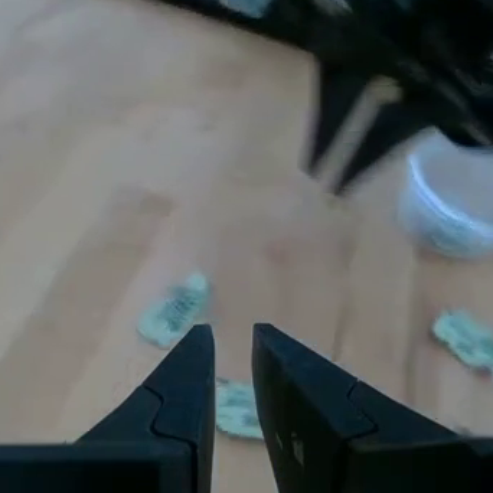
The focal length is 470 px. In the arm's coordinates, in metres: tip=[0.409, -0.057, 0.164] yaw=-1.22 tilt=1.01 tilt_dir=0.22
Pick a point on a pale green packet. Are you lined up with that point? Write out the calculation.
Pale green packet: at (467, 338)
Where the gripper would land if lowered vertically: (143, 488)
Error right in the picture ≈ 0.218 m
Error up in the picture ≈ 0.099 m
Picture right, in the arm's axes = (cos(yaw), sin(yaw)) = (cos(-1.22), sin(-1.22)) = (0.344, -0.939)
Picture up, in the arm's axes = (-sin(yaw), cos(yaw)) = (0.939, 0.344)
Move = error right × picture right + error up × picture up = 0.218 × (0.344, -0.939) + 0.099 × (0.939, 0.344) = (0.168, -0.171) m
New position = tip + move = (0.409, -0.057) + (0.168, -0.171) = (0.577, -0.228) m
Distance to move = √(0.168² + (-0.171)²) = 0.240 m
Lined up (within 0.02 m)? 0.240 ≥ 0.02, so no
